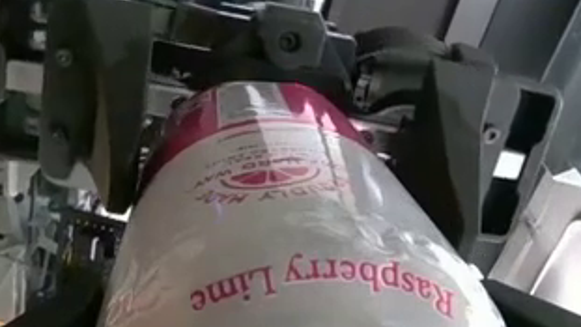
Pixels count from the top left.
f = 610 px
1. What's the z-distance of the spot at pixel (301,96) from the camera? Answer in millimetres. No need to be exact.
140 mm
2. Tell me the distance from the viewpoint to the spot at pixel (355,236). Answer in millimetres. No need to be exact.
81 mm
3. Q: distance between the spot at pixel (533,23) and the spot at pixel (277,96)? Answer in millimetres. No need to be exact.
3565 mm
